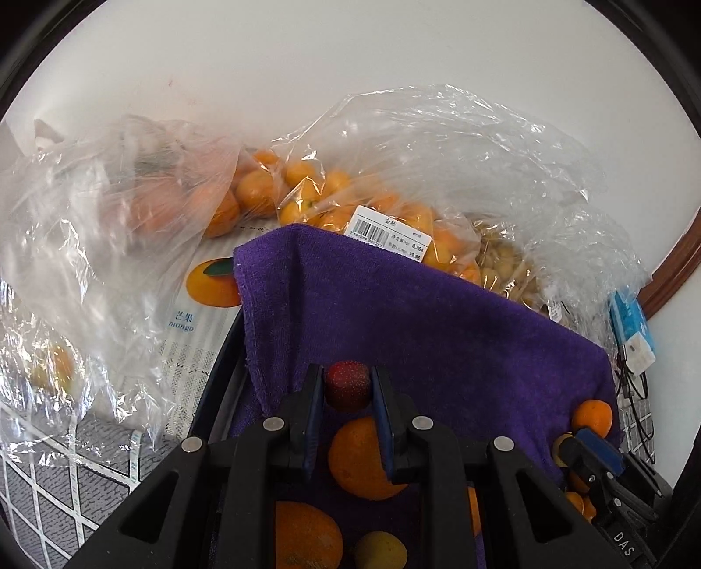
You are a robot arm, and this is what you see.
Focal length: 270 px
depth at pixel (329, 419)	12.0 centimeters
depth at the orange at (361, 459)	9.3 centimeters
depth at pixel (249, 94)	18.4 centimeters
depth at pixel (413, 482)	6.5 centimeters
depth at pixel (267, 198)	18.5 centimeters
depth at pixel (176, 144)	13.7 centimeters
